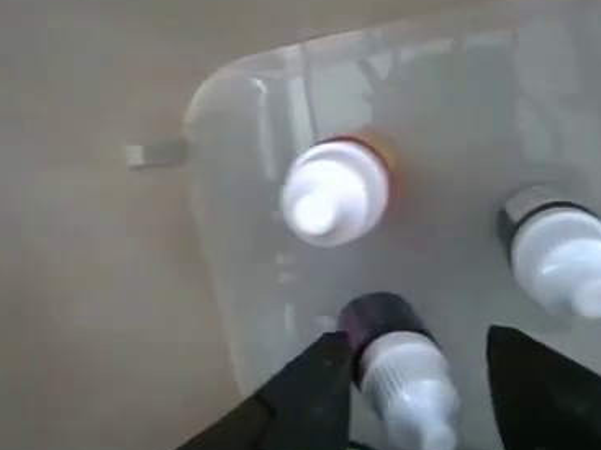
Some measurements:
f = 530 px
From the wrist camera view, how far is the food coloring bottle @ column 403, row 382 from the fingertips? In inches, please. Reply in plain English.
Distance is 1.0 inches.
